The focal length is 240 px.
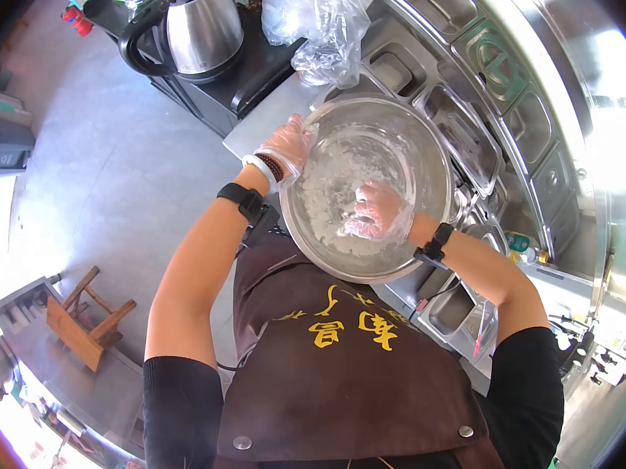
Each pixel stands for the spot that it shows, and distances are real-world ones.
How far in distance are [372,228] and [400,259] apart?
128 millimetres

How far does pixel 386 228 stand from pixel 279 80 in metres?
0.364

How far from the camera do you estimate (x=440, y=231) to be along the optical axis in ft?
1.071

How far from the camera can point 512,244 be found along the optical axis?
537mm

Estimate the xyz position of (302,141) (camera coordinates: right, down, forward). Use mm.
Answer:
(-16, -135, 331)

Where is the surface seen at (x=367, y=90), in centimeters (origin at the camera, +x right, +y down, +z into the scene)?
(12.7, -33.6, 47.6)

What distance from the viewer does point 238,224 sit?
284 millimetres

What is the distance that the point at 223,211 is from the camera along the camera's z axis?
0.877 ft

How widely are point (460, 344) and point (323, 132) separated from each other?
765mm

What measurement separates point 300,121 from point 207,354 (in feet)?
1.113

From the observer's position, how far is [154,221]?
3.692ft

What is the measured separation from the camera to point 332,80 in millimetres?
339

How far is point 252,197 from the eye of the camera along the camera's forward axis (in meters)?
0.295

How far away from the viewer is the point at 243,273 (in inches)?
20.76

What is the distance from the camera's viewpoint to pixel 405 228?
360 millimetres

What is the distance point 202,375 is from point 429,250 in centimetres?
35.0

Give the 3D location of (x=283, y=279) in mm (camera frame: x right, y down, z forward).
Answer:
(-52, 79, 418)

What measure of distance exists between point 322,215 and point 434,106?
0.429 m
